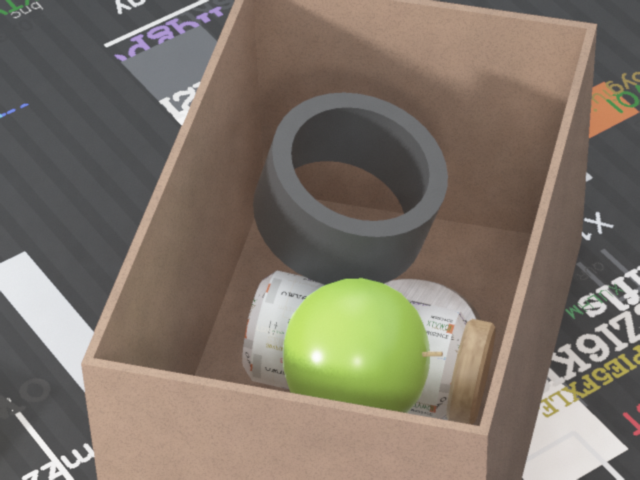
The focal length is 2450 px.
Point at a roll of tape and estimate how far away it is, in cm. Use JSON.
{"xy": [369, 148], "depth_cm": 135.3}
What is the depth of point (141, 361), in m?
1.278
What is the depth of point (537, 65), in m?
1.374
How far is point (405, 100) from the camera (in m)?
1.418
